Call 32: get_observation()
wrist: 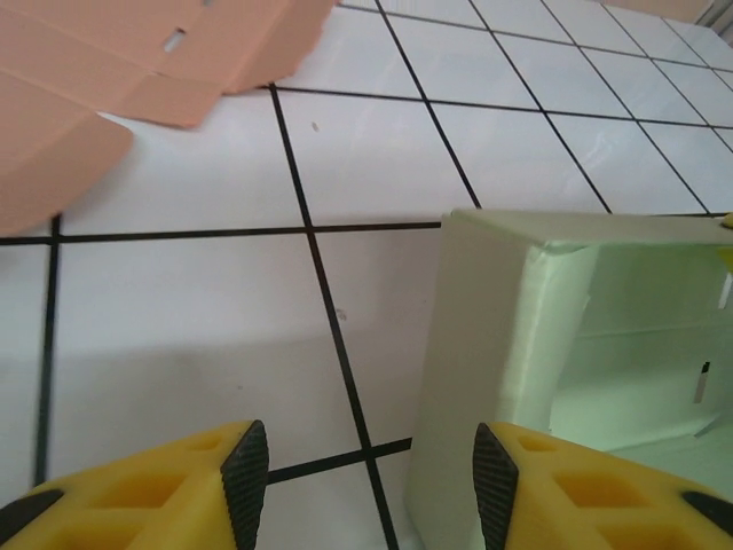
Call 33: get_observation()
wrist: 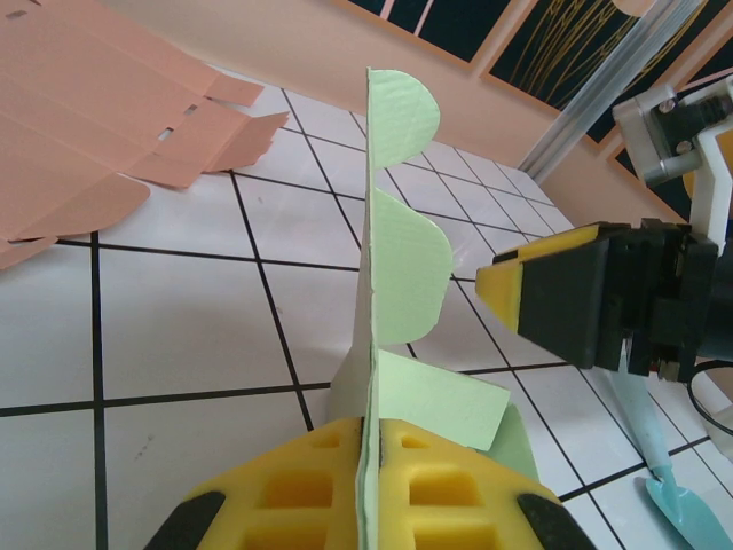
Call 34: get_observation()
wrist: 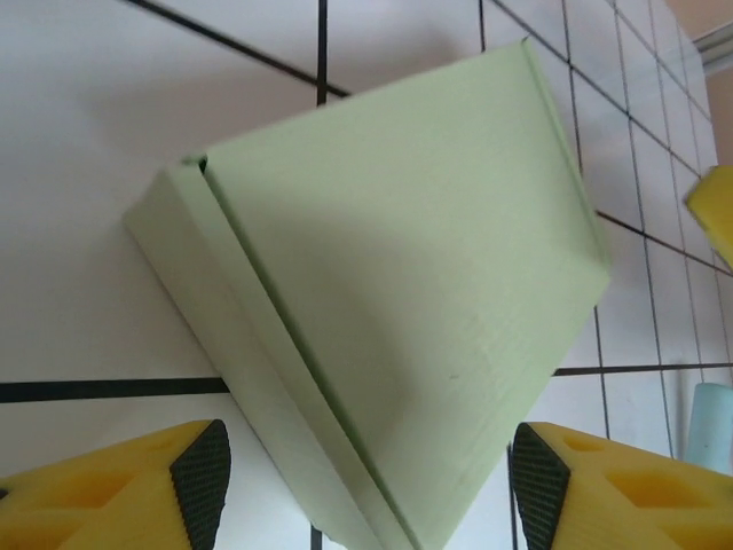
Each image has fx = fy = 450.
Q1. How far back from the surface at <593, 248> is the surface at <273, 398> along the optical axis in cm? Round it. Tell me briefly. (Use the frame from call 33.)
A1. by 5 cm

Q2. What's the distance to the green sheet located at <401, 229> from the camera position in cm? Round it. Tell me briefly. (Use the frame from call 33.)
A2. The camera is 17 cm from the green sheet located at <401, 229>.

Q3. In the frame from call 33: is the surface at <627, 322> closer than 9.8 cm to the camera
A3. No

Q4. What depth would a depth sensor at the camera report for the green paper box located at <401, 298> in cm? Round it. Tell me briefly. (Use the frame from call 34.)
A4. Estimated at 11 cm.

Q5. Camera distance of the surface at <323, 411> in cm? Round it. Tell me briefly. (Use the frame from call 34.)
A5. Around 9 cm.

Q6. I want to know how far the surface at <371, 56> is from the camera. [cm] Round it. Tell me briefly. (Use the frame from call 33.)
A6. Somewhere near 60 cm.

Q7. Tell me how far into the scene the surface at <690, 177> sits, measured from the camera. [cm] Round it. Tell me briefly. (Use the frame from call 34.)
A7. It's roughly 46 cm from the lens.

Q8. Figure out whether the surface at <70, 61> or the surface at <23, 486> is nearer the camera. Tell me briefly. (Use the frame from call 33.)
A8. The surface at <23, 486> is nearer.

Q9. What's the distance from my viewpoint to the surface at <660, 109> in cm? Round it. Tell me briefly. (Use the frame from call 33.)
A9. The camera is 19 cm from the surface at <660, 109>.

